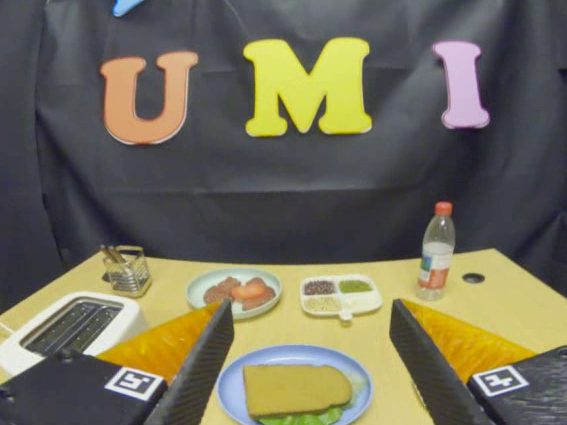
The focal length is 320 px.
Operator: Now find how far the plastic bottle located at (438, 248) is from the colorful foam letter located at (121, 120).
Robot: Roughly 93.1 cm
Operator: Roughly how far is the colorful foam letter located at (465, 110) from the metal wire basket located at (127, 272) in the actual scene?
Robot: Roughly 101.5 cm
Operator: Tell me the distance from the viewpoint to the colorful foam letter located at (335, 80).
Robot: Roughly 90.2 cm
